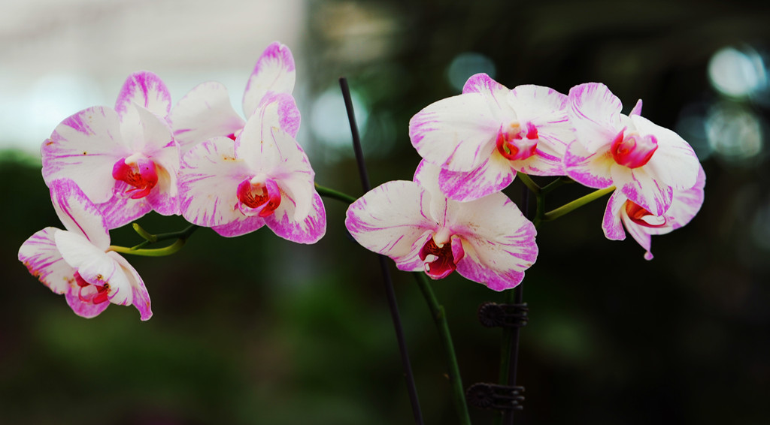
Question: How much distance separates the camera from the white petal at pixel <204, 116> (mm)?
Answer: 441mm

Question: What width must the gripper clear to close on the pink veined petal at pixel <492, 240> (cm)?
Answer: 4.2cm

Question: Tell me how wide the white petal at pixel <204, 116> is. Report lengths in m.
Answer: 0.033m

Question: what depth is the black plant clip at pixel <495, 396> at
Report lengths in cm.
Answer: 41.9cm

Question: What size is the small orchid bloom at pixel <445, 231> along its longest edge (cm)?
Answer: 8.6cm

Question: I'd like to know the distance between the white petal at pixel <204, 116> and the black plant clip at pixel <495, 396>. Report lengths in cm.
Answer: 20.5cm

